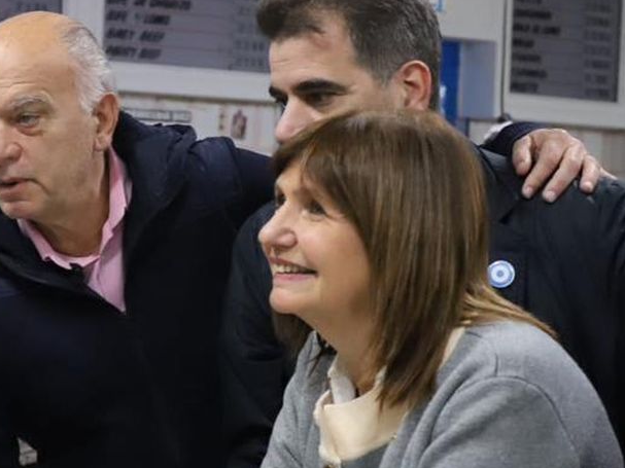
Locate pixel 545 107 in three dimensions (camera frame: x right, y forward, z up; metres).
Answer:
(1.80, 12.42, 0.98)

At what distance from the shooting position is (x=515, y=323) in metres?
2.01

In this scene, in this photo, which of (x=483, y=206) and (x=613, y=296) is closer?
(x=483, y=206)

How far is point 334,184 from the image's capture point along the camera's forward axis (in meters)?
2.02

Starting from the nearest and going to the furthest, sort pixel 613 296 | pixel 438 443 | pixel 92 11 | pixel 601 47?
1. pixel 438 443
2. pixel 613 296
3. pixel 92 11
4. pixel 601 47

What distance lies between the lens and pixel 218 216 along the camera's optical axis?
3124mm

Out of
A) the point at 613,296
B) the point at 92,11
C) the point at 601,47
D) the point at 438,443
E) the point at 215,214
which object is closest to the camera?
the point at 438,443

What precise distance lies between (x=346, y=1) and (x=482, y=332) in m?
0.94

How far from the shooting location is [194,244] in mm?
3084

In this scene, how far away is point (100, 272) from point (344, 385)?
1.09 metres

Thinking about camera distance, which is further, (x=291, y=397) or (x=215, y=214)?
(x=215, y=214)

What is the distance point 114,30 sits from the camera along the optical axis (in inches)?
408

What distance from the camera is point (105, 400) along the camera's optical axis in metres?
3.01

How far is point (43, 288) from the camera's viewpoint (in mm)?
2982

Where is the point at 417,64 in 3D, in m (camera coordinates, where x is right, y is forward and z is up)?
(0.18, 2.79, 0.30)

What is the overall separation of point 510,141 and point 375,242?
35.7 inches

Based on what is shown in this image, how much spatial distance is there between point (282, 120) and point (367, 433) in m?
0.87

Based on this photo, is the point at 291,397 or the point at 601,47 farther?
the point at 601,47

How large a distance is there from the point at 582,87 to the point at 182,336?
9.91 meters

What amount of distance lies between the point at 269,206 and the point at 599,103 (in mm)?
10000

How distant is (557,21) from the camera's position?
40.8ft

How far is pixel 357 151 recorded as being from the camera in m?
2.02

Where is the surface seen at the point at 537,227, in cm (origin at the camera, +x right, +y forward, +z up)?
(37, 264, 1)
